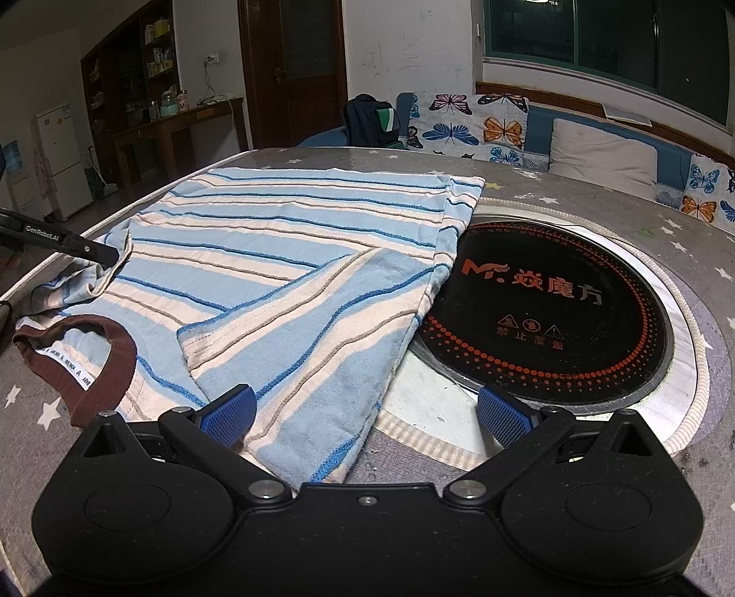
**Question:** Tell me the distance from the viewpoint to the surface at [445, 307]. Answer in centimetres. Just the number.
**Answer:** 21.4

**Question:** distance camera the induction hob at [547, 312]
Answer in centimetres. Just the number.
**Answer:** 20.5

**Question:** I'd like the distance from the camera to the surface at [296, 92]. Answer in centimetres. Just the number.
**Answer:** 224.8

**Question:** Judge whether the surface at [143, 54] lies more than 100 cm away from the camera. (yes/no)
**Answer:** yes

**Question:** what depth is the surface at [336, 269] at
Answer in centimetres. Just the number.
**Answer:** 21.9

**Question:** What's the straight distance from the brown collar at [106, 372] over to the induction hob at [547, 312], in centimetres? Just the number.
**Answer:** 27.2

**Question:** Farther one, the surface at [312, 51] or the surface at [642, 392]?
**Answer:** surface at [312, 51]

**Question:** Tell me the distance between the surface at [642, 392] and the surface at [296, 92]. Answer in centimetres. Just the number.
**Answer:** 279.0

